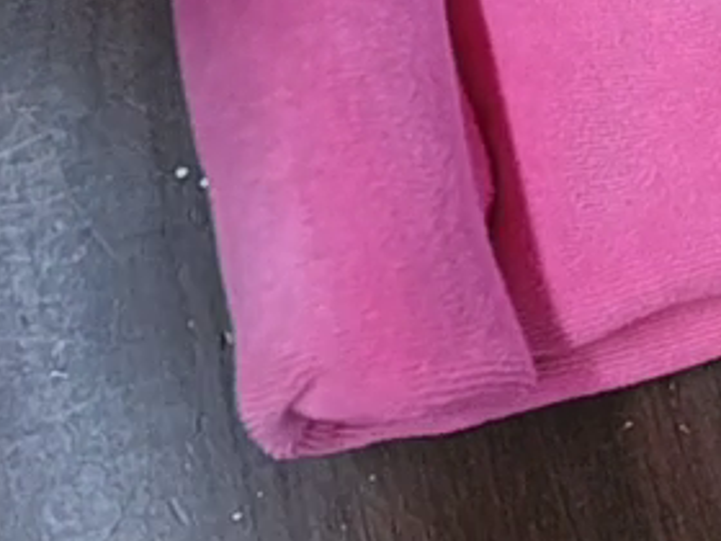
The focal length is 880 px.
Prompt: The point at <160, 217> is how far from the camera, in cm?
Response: 18.1

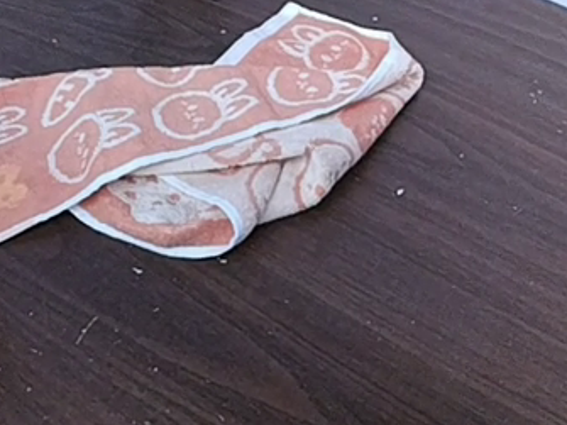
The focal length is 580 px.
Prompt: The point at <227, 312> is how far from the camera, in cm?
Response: 29.4

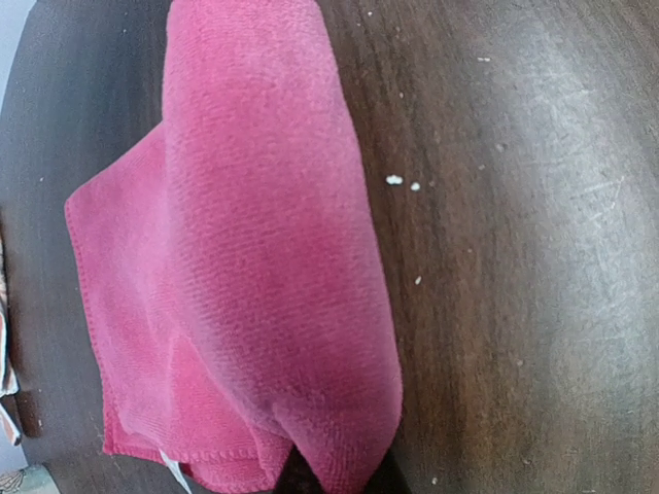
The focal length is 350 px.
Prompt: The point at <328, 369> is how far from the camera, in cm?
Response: 6.8

